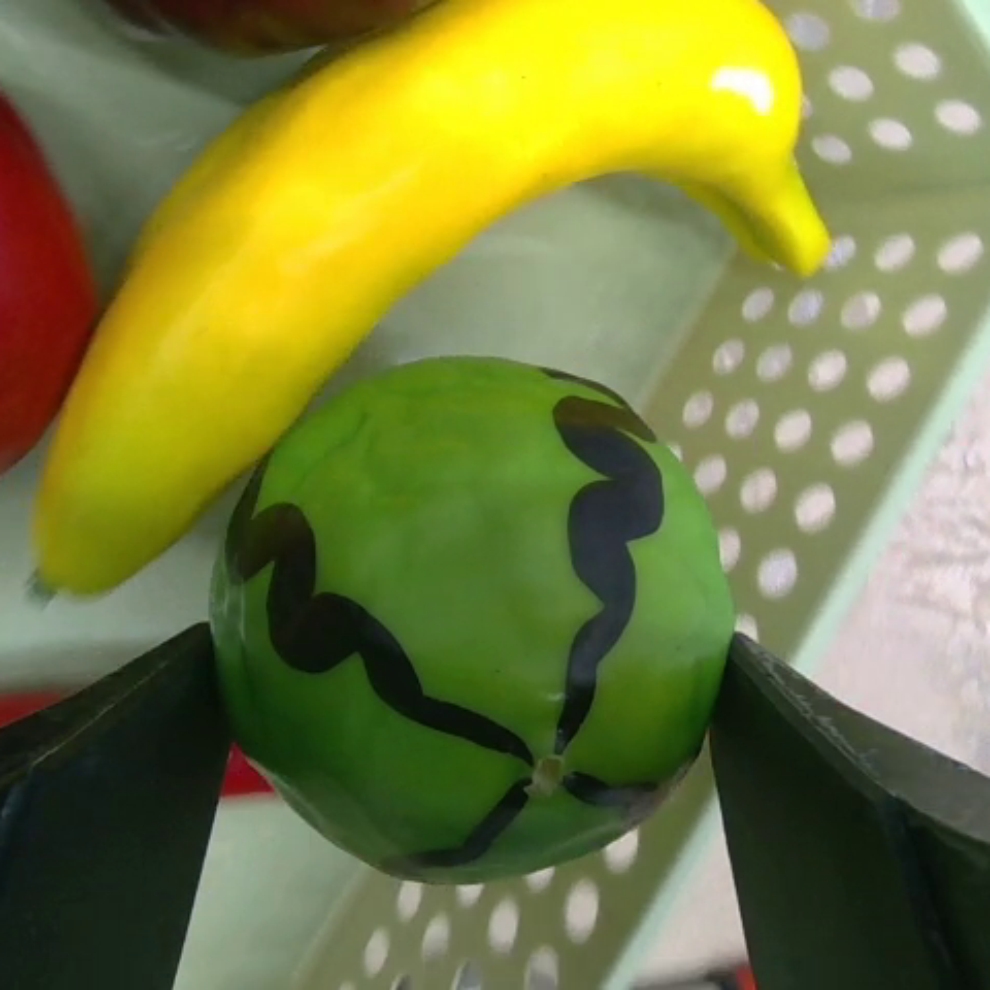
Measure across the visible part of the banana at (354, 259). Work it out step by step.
Actual size ≈ 12.9 cm
Endpoints: (72, 387), (794, 62)
Size in pixels = √((794 − 72)² + (387 − 62)²) = 792 px
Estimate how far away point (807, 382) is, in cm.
19.0
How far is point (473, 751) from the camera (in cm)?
10.4
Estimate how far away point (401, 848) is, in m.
0.112
